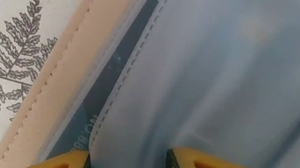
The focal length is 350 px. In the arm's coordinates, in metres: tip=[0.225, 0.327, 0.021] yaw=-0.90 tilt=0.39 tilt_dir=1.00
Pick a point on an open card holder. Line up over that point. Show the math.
Open card holder: pixel (241, 51)
Going straight down, the gripper lands at: (131, 167)
Gap right in the picture ≈ 0.028 m
Gap up in the picture ≈ 0.032 m
Picture right, in the arm's axes = (cos(yaw), sin(yaw)) = (cos(-0.90), sin(-0.90)) = (0.622, -0.783)
Picture up, in the arm's axes = (-sin(yaw), cos(yaw)) = (0.783, 0.622)
Move = gap right × picture right + gap up × picture up = 0.028 × (0.622, -0.783) + 0.032 × (0.783, 0.622) = (0.042, -0.002) m
Target = tip + move = (0.225, 0.327) + (0.042, -0.002) = (0.267, 0.325) m
Length of the move = √(0.042² + (-0.002)²) = 0.042 m
Lined up before moving (within 0.02 m)? 0.042 ≥ 0.02, so no
